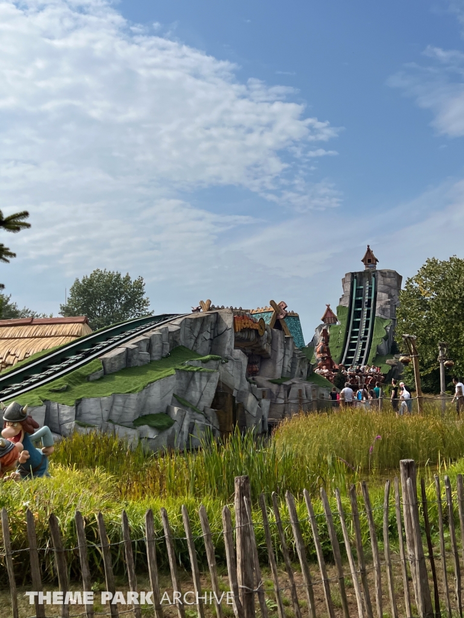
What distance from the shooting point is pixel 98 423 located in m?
13.9

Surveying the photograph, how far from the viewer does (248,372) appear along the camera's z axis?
98.4 ft

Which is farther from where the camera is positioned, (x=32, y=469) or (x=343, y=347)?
(x=343, y=347)

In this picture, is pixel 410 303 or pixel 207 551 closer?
pixel 207 551

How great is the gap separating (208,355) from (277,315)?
1563cm

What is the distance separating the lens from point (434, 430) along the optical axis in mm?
11484

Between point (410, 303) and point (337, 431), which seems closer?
point (337, 431)

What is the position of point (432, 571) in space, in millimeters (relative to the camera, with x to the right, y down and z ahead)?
(1576, 2060, 4484)

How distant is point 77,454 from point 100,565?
193 inches

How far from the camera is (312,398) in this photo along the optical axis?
93.5 feet

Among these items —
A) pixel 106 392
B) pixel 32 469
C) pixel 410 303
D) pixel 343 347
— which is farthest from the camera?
pixel 343 347

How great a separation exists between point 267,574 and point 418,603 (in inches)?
66.9

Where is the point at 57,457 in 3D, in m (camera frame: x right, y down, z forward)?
(-3.03, 2.58, 9.91)

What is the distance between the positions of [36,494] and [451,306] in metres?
26.1

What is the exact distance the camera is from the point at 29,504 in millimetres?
5594

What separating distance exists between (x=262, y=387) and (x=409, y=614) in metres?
21.9

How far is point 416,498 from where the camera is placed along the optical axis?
4184 mm

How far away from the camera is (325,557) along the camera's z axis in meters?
6.03

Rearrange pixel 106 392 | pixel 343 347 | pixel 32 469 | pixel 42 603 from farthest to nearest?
1. pixel 343 347
2. pixel 106 392
3. pixel 32 469
4. pixel 42 603

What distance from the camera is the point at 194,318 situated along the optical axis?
22.8 meters

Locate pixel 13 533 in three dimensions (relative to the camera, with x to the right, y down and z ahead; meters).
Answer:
(-2.00, 2.06, 5.23)

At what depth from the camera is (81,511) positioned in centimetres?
555

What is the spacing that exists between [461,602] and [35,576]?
3252mm
